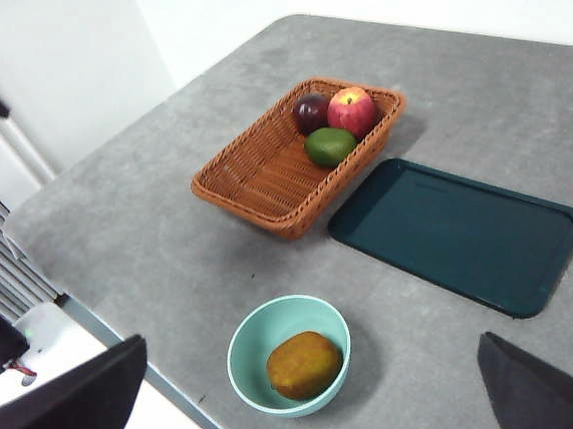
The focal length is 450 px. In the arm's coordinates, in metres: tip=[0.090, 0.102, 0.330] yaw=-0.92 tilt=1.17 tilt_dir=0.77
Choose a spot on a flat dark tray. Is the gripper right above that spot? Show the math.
Flat dark tray: pixel (458, 233)
Going straight down, the gripper lands: below the picture
Error right in the picture ≈ 0.100 m
Error up in the picture ≈ 0.320 m
Picture right, in the arm's axes = (cos(yaw), sin(yaw)) = (cos(-0.92), sin(-0.92)) = (0.606, -0.796)
Picture up, in the arm's axes = (-sin(yaw), cos(yaw)) = (0.796, 0.606)
Move = error right × picture right + error up × picture up = 0.100 × (0.606, -0.796) + 0.320 × (0.796, 0.606) = (0.315, 0.114) m
New position = tip + move = (0.090, 0.102) + (0.315, 0.114) = (0.405, 0.216) m
Distance to move = √(0.315² + 0.114²) = 0.335 m
Lined up (within 0.02 m)? 0.335 ≥ 0.02, so no
